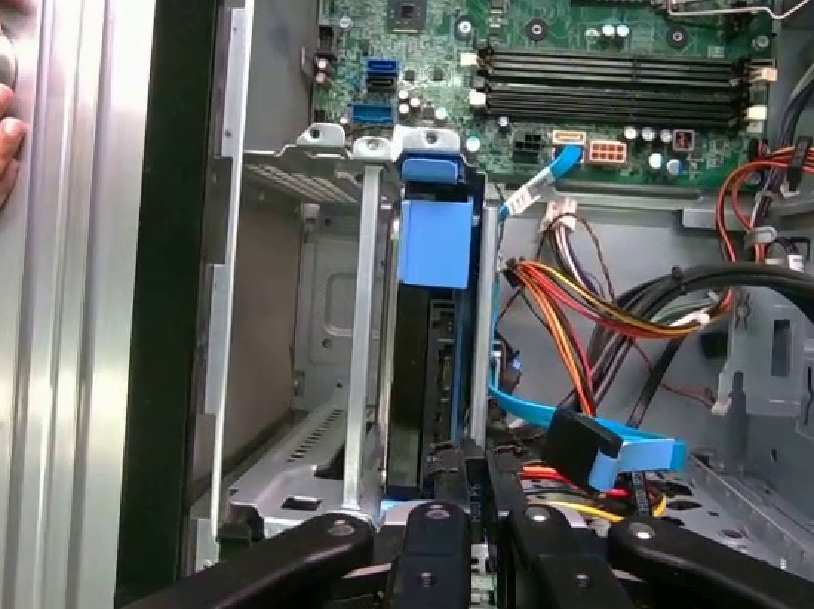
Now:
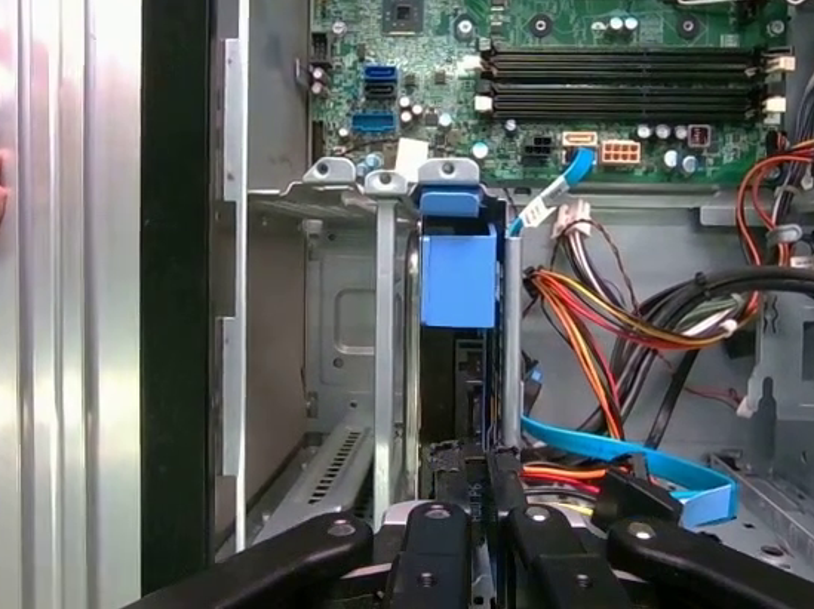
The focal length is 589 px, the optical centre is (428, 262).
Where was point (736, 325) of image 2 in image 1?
[709, 318]
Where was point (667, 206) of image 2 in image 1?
[651, 208]
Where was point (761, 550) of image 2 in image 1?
[722, 533]
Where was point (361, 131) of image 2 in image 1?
[360, 120]
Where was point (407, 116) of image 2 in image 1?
[404, 108]
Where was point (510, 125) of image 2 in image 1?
[503, 121]
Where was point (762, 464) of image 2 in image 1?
[734, 463]
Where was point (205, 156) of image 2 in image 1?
[206, 112]
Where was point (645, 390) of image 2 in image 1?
[622, 382]
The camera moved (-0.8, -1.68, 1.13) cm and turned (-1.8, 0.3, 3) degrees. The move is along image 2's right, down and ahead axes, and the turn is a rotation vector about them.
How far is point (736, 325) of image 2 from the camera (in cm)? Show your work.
In image 1: (709, 318)
Lens distortion: small
Without the rotation = (709, 318) rotated by (1.8, -0.3, -3) degrees = (707, 285)
Parallax in y = 285 - 325 = -40 px
Pixels from centre = 285 - 262 = 23 px
Depth = (focal length * move down - pixels from centre * move ahead) / parallax = (589 * (-1.68) - 23 * 1.13) / (-40) = (-989.52 - 25.99) / (-40) = -1015.51 / (-40) = 25.4 cm
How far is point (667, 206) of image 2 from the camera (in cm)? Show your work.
In image 1: (651, 208)
Lens distortion: small
Without the rotation = (651, 208) rotated by (1.8, -0.3, -3) degrees = (645, 178)
Parallax in y = 178 - 206 = -28 px
Pixels from centre = 178 - 262 = -84 px
Depth = (focal length * move down - pixels from centre * move ahead) / parallax = (589 * (-1.68) - (-84) * 1.13) / (-28) = (-989.52 - (-94.92)) / (-28) = -894.6 / (-28) = 31.9 cm
